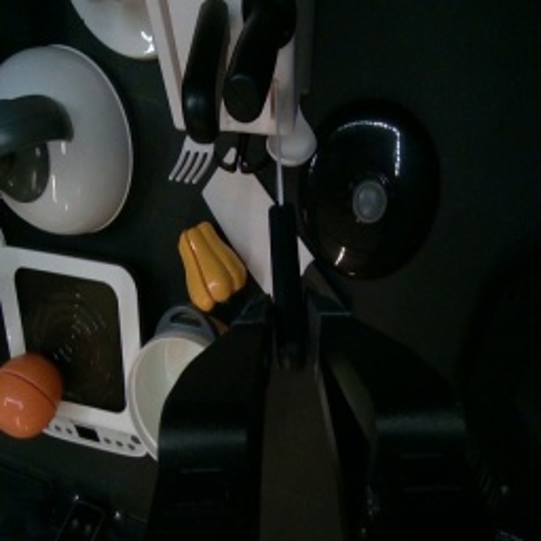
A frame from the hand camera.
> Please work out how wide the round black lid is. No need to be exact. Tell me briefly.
I'd put it at 11 cm.
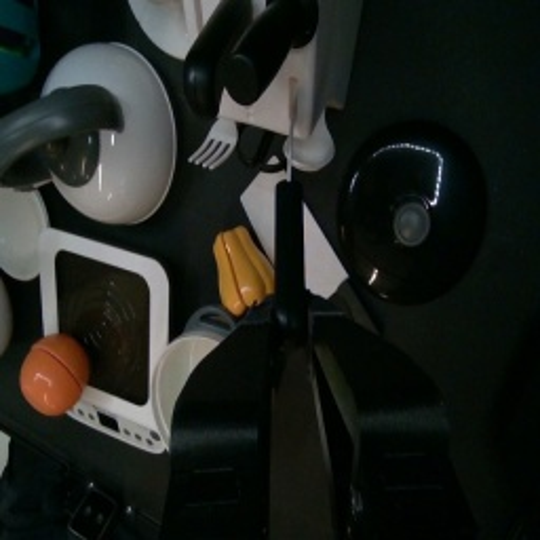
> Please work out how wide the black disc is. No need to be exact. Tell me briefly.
I'd put it at 11 cm.
